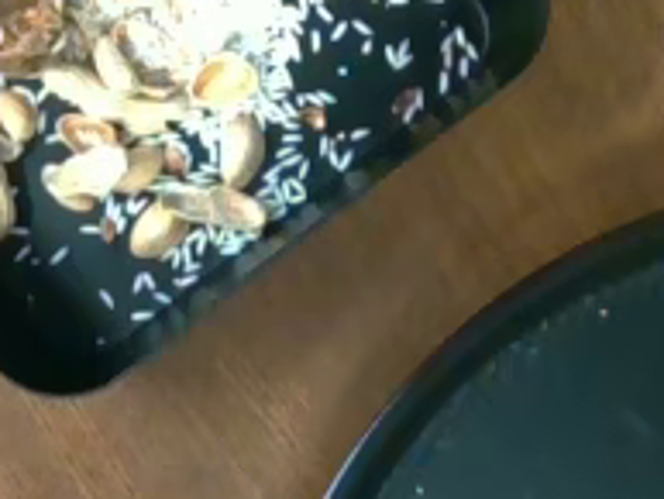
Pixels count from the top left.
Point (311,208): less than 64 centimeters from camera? Yes
